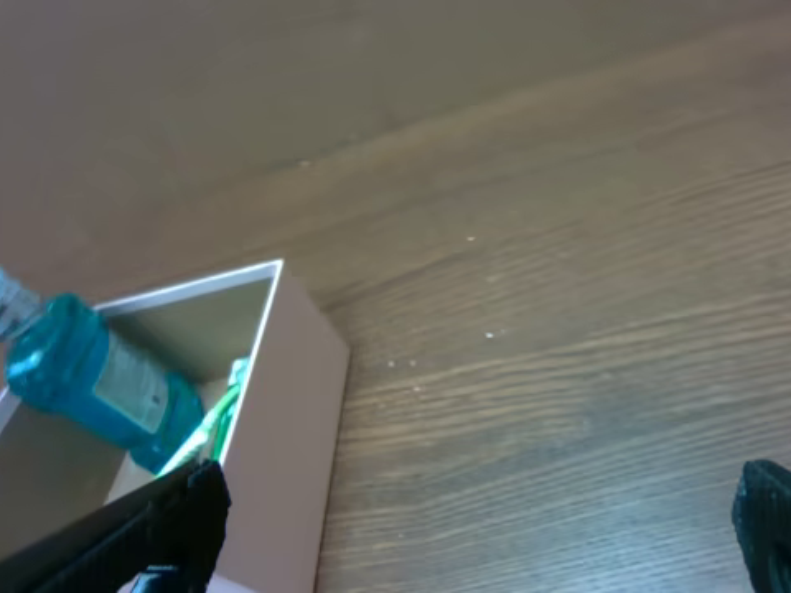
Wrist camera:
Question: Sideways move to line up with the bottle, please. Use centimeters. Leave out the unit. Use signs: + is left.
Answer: 23.4

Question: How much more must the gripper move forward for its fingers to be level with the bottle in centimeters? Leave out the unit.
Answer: 19.2

